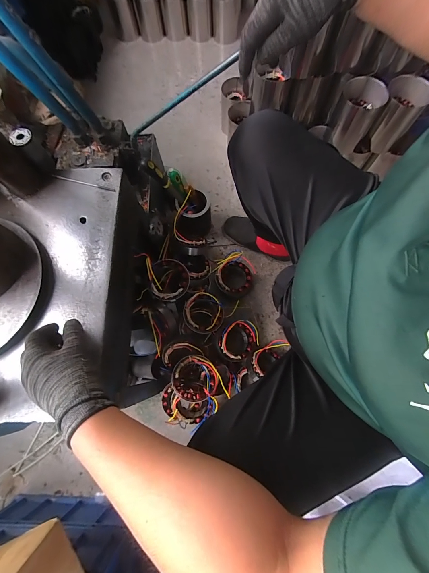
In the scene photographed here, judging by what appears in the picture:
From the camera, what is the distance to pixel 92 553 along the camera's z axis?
1.832 ft

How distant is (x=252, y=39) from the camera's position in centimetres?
36.1

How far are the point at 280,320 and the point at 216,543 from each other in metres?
0.310

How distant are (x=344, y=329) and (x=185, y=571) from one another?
282 mm

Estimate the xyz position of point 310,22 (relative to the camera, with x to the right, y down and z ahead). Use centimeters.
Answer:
(12.4, -33.8, 33.1)

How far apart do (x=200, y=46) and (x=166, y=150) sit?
67.8 centimetres

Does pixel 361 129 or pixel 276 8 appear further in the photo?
pixel 361 129

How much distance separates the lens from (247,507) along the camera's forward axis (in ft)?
0.777

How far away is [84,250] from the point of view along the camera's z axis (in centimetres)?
46.9

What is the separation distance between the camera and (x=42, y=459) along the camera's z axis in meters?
0.758

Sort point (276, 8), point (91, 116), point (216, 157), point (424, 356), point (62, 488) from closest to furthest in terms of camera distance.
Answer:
point (424, 356) < point (276, 8) < point (91, 116) < point (62, 488) < point (216, 157)

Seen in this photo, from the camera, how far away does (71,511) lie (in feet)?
2.209

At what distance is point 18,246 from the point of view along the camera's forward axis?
0.432 m

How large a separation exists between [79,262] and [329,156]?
0.472 meters

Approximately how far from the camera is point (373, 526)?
19.5 cm

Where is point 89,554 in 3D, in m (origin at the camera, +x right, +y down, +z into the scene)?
(-0.269, 0.576, 0.555)

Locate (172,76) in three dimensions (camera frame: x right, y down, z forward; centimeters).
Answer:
(-20.1, -99.5, 122.3)

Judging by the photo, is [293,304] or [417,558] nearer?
[417,558]

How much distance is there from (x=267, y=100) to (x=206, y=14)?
0.784 meters

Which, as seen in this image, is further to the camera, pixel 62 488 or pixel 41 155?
pixel 62 488

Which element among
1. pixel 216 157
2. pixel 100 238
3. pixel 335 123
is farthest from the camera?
pixel 216 157

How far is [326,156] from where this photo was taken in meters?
0.438

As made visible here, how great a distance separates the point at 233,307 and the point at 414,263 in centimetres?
63.5
